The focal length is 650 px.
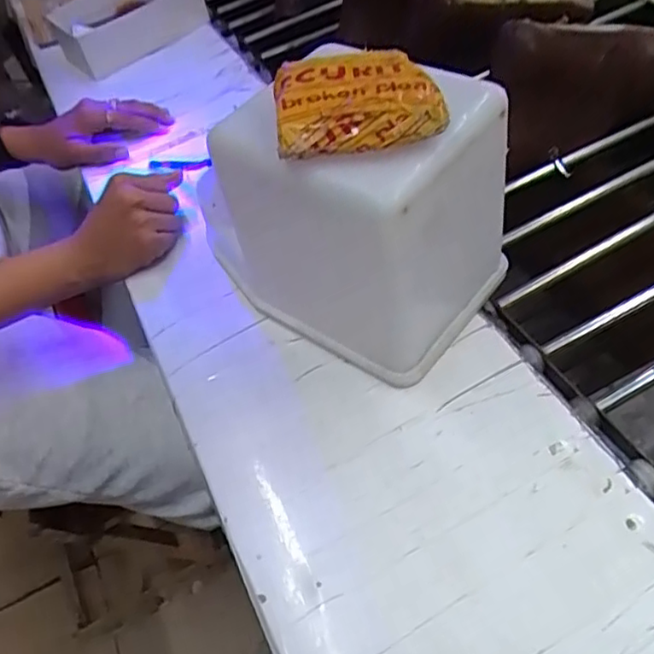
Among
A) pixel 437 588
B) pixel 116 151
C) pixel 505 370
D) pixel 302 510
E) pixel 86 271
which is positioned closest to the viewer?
pixel 437 588

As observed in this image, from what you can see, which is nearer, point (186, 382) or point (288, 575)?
point (288, 575)

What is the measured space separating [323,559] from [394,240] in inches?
7.62

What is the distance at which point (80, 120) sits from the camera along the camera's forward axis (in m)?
0.698

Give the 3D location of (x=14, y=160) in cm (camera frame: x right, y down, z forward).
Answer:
(-37.4, -19.9, 77.1)

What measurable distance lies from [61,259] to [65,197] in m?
0.352

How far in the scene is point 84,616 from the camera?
4.052ft

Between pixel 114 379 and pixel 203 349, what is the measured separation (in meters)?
0.153

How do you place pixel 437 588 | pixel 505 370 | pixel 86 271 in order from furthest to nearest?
1. pixel 86 271
2. pixel 505 370
3. pixel 437 588

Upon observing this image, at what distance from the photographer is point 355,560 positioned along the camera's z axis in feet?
1.257

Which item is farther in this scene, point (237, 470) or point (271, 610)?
point (237, 470)

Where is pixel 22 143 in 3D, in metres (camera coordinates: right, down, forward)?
(-0.347, -0.210, 0.736)

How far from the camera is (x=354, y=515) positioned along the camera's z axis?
40.1 cm

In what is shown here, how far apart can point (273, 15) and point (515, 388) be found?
0.789 metres

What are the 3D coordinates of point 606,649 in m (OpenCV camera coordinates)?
(0.146, 0.168, 0.336)

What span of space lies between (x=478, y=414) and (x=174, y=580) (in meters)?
0.954

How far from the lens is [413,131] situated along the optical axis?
1.150ft

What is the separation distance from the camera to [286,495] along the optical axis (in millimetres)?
415

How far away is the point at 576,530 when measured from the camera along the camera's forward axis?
37.3cm

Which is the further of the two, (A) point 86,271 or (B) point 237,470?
(A) point 86,271

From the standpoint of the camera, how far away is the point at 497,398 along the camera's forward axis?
0.438 m

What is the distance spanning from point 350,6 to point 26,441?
0.696 m

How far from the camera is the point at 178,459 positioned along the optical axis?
60.2 centimetres
